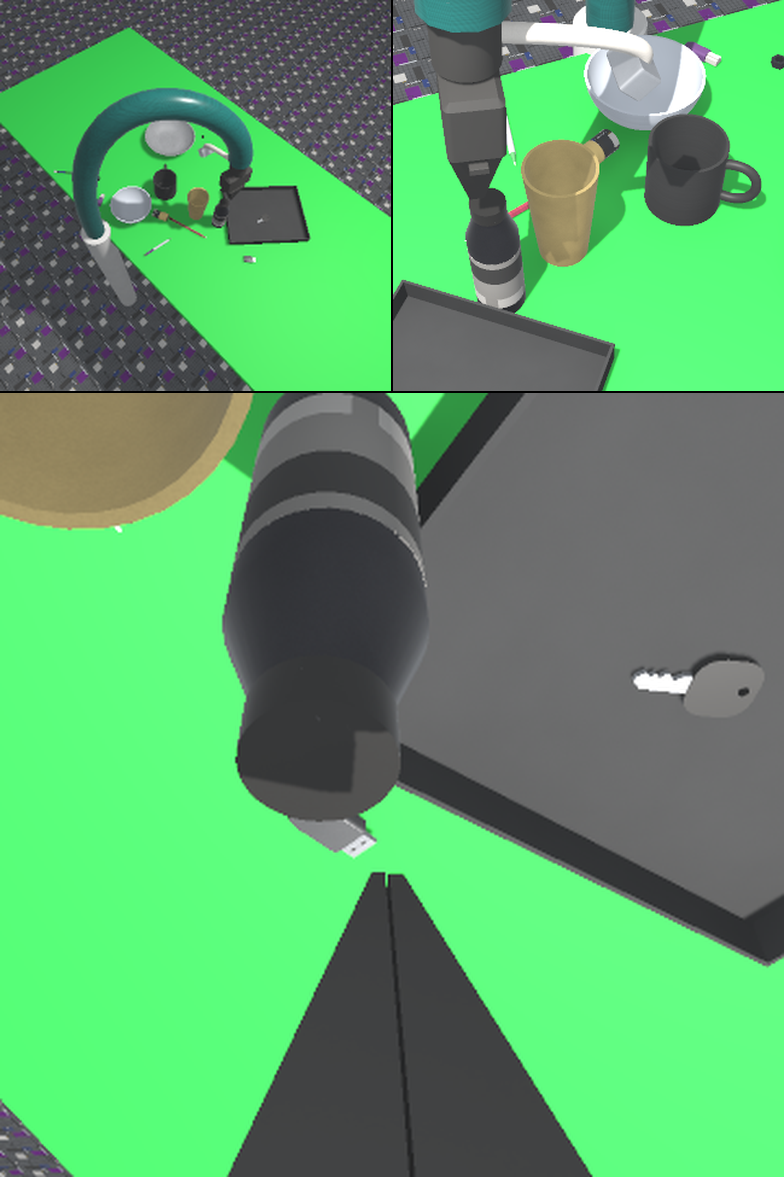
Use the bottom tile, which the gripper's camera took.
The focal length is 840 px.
To grasp the key seen at (710, 685), the jaws have to slide right.
Relative to my fingers, the tray seen at (736, 561) is on my right.
The bottle seen at (327, 605) lies to the gripper's left.
